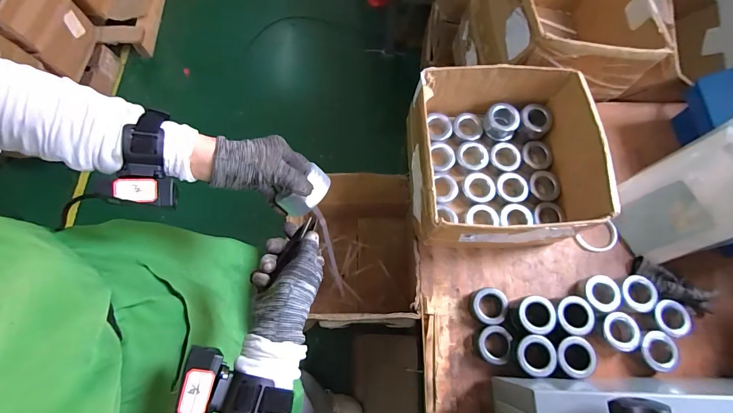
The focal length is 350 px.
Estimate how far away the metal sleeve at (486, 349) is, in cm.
67.1
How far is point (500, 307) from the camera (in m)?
0.672
